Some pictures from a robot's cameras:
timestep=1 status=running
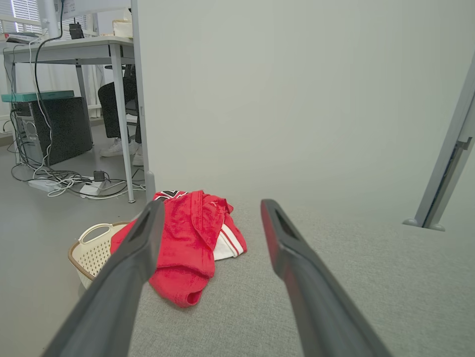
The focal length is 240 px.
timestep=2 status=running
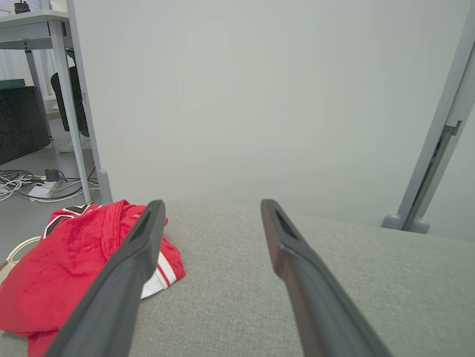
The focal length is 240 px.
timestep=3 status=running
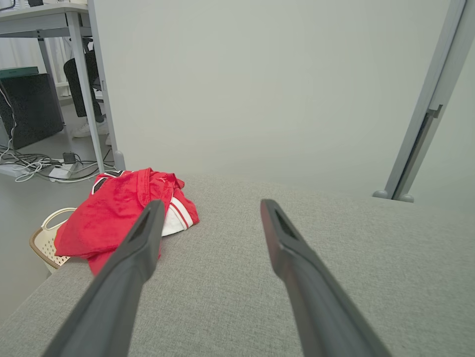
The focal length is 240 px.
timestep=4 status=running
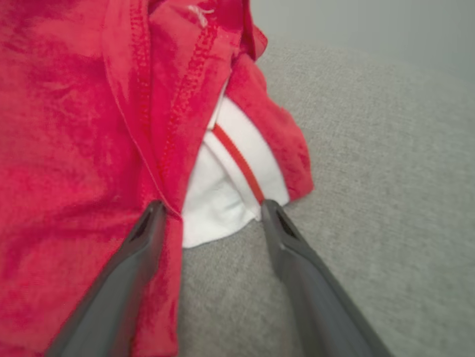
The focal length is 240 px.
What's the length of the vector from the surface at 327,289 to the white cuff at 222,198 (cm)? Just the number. 5.0
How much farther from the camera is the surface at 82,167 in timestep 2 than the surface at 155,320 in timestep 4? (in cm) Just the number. 95.5
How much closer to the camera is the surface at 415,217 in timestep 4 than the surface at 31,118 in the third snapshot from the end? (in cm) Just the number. 155.3
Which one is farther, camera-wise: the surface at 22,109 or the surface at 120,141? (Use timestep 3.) surface at 22,109
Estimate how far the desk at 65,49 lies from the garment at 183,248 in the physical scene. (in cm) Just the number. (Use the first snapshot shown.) 133.2
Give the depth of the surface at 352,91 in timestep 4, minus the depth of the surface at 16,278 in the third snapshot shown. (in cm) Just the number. -52.2
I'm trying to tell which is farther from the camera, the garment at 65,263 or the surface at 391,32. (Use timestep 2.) surface at 391,32
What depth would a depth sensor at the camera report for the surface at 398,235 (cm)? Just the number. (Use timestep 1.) 44.3
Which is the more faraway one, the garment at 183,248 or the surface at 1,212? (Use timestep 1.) surface at 1,212
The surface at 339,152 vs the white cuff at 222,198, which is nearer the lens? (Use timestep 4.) white cuff at 222,198
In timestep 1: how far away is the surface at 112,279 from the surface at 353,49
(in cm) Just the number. 79.3
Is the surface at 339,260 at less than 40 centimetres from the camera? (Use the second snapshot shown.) yes
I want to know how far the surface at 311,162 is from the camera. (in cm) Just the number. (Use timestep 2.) 68.9
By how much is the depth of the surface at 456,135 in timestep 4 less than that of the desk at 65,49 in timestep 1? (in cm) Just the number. 99.0
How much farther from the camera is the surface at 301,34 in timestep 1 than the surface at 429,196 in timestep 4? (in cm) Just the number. 59.0
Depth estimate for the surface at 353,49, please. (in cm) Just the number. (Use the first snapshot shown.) 67.6
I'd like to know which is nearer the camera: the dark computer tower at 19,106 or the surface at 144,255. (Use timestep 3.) surface at 144,255
